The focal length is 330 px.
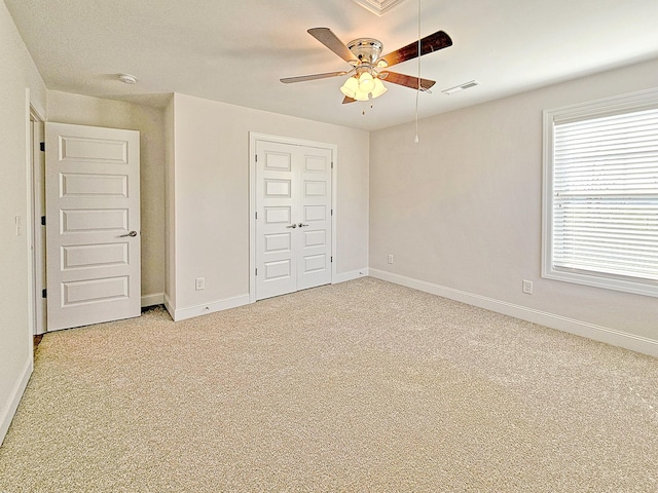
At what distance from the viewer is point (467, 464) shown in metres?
1.66

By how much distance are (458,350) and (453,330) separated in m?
0.51

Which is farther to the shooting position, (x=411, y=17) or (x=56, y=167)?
(x=56, y=167)

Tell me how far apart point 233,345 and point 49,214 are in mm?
2361

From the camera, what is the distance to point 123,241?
148 inches

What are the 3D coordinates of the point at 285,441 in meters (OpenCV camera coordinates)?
(-0.24, 1.08, 1.82)

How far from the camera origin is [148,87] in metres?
3.45

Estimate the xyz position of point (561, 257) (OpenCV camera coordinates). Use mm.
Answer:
(2450, 114, 3453)

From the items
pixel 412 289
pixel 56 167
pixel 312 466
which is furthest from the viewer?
pixel 412 289

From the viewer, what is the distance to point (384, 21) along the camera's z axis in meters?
2.19

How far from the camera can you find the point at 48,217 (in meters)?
3.36

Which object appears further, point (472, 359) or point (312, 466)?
point (472, 359)

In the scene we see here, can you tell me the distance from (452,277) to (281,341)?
8.57 feet

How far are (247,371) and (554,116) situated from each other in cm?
386

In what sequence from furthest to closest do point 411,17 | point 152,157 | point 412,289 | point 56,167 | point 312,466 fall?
point 412,289, point 152,157, point 56,167, point 411,17, point 312,466

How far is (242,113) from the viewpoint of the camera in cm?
412

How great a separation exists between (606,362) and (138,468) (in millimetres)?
3465

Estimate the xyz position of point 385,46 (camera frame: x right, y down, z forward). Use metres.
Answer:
(0.43, -1.55, 2.54)

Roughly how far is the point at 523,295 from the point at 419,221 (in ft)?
5.68

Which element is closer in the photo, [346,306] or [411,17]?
[411,17]

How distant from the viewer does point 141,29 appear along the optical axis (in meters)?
2.31

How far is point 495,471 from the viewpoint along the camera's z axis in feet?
5.28

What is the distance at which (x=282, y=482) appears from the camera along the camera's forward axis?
1.55 m
